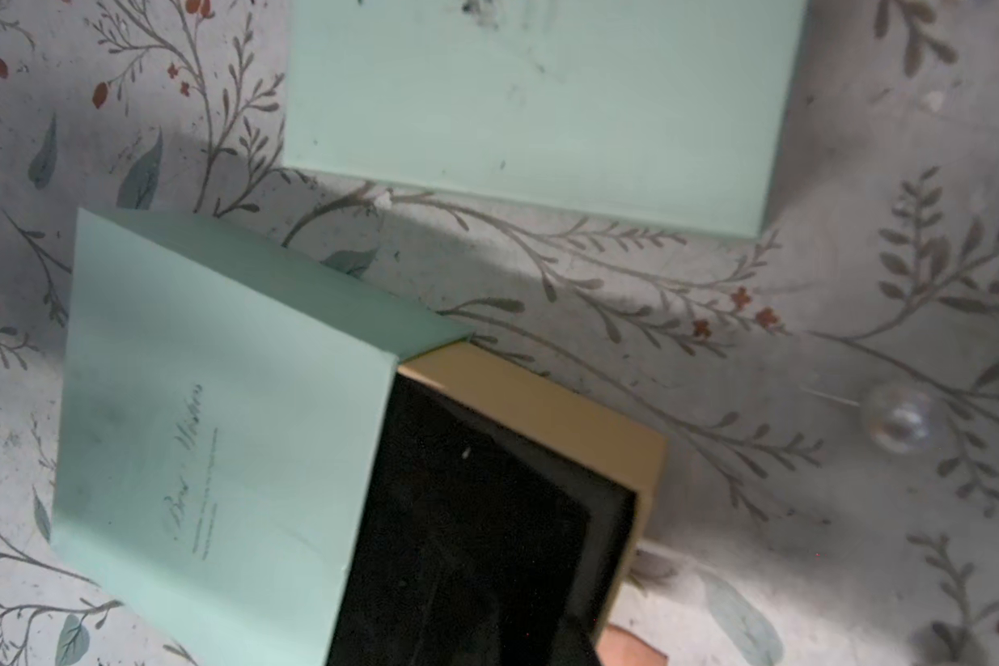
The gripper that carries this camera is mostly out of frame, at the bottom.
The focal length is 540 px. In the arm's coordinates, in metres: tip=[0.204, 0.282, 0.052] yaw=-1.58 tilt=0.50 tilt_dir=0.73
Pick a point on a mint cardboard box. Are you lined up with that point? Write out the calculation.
Mint cardboard box: pixel (325, 478)
Going straight down, the gripper lands at: (540, 640)
Gap right in the image ≈ -0.049 m
Gap up in the image ≈ 0.022 m
Image right, in the arm's axes = (cos(yaw), sin(yaw)) = (cos(-1.58), sin(-1.58)) = (-0.009, -1.000)
Image up, in the arm's axes = (-sin(yaw), cos(yaw)) = (1.000, -0.009)
Move = gap right * image right + gap up * image up = -0.049 * (-0.009, -1.000) + 0.022 * (1.000, -0.009) = (0.022, 0.049) m
New position = tip + move = (0.204, 0.282) + (0.022, 0.049) = (0.226, 0.331) m
Distance to move = sqrt(0.022^2 + 0.049^2) = 0.054 m
Lined up (within 0.02 m)? 0.054 >= 0.02, so no
